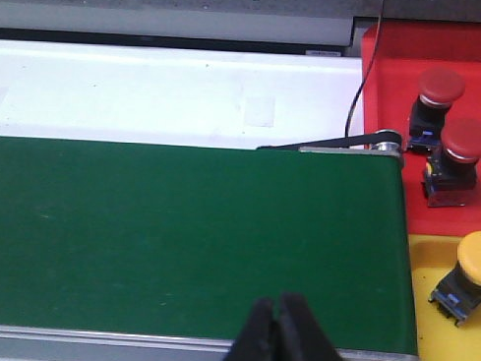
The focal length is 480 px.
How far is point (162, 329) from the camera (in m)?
0.295
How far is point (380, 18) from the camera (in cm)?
47.5
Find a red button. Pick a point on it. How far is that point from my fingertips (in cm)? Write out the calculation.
Where the fingertips would meet: pixel (285, 335), depth ≈ 11.7 cm
Red button: pixel (441, 85), depth ≈ 39.4 cm
Ahead = object depth − fingertip depth = 39.4 − 11.7 = 27.7 cm
Right of the fingertips ≈ 13.3 cm
Down from the fingertips ≈ -12.6 cm
Straight-line distance = √(ahead² + right² + down²) = √(27.7² + 13.3² + (-12.6)²) = 33.2 cm
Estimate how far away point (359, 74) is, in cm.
51.6
